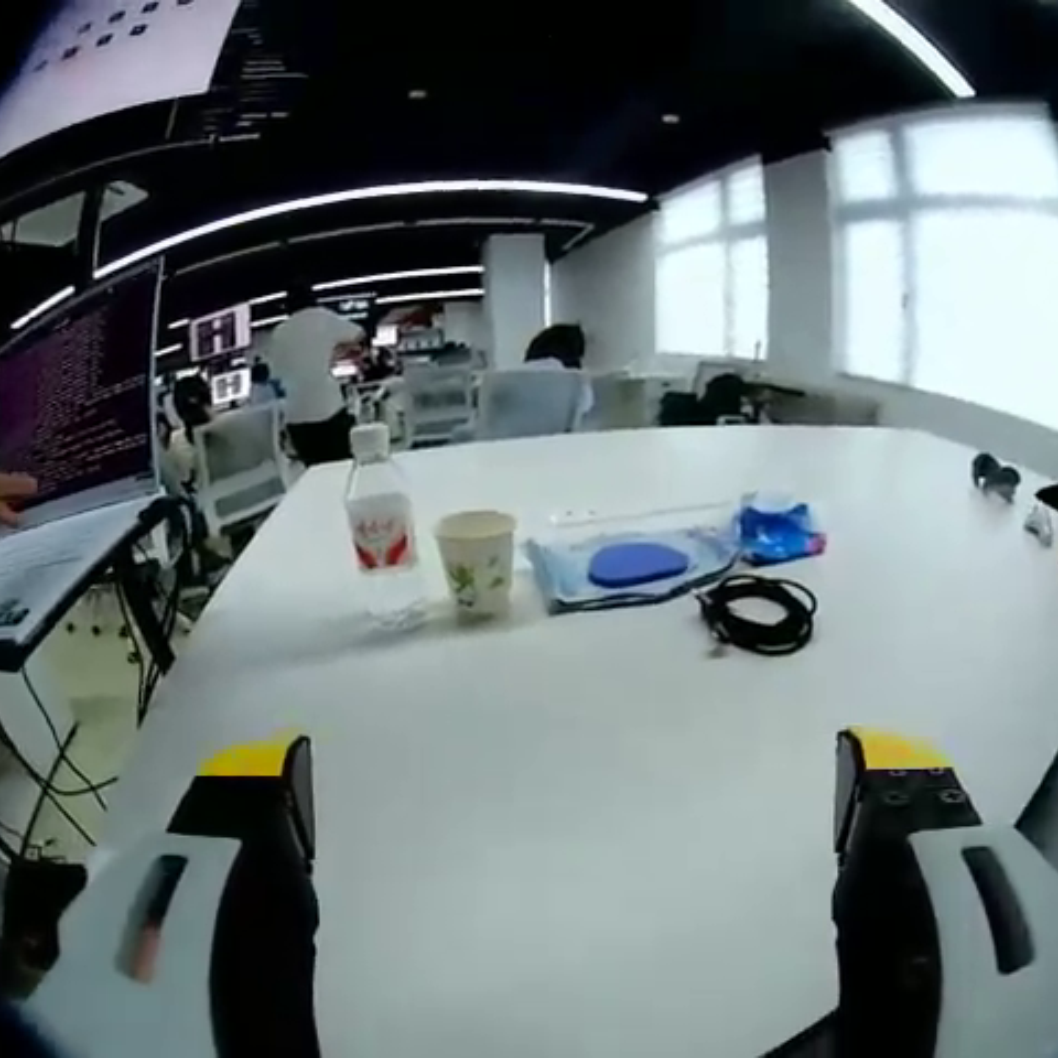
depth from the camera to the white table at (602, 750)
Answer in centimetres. 26.9
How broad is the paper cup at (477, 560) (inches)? 2.4
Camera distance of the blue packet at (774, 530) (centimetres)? 53.5
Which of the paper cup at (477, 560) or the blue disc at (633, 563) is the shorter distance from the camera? paper cup
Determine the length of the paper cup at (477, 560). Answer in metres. 0.102
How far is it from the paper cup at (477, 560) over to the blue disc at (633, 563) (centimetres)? 17.2
